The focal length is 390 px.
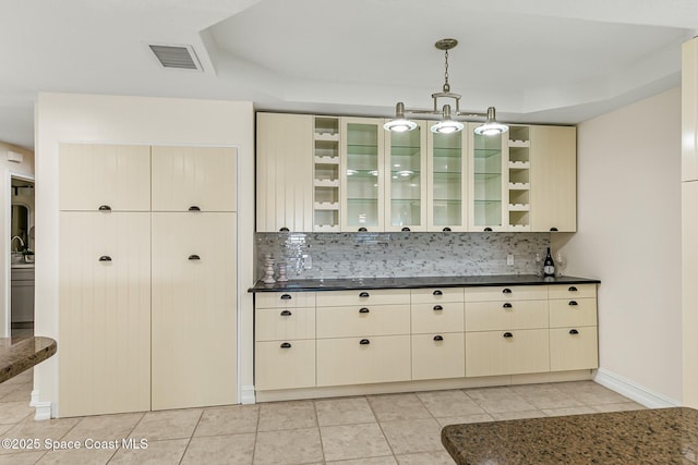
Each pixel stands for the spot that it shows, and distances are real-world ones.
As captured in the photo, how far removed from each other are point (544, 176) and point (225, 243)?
3153 millimetres

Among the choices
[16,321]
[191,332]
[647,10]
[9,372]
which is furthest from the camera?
[16,321]

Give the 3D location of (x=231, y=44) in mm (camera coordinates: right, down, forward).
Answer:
(-800, -1288, 2672)

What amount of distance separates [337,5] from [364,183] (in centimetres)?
177

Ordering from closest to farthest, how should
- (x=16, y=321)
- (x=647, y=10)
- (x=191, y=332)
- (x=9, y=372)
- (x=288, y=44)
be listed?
1. (x=9, y=372)
2. (x=647, y=10)
3. (x=288, y=44)
4. (x=191, y=332)
5. (x=16, y=321)

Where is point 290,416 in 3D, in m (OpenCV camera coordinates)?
(-0.46, 1.45, 3.08)

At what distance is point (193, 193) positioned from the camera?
3.23m

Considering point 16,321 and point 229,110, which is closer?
point 229,110

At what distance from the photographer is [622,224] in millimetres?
3443

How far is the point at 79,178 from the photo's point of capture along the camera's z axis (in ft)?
10.2

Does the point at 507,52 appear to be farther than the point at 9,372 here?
Yes

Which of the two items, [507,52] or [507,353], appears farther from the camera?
[507,353]

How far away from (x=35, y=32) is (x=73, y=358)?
235 centimetres

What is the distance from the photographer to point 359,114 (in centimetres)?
368

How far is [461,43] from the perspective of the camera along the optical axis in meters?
2.67

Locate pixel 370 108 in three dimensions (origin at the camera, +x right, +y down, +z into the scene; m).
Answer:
(0.19, -1.11, 3.49)

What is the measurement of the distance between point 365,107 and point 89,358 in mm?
3074

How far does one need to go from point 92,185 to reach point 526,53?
137 inches

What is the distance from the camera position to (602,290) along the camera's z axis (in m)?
3.70

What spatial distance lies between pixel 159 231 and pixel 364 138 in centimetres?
200

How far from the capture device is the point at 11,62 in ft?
8.36

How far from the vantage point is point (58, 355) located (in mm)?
3072

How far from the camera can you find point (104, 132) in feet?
10.3
